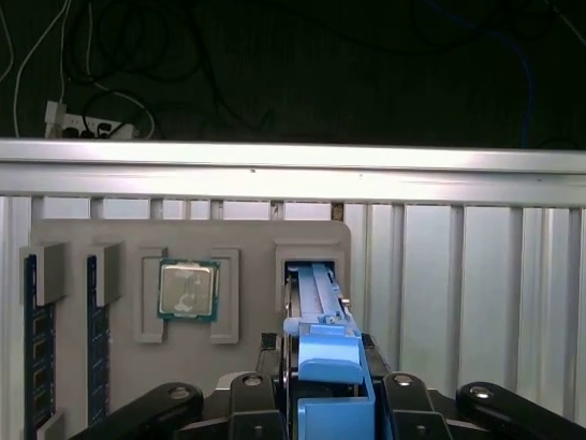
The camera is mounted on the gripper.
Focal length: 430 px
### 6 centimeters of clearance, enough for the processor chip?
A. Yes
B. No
A.

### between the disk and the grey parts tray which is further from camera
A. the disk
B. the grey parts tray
B.

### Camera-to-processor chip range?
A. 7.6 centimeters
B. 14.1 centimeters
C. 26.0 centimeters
C.

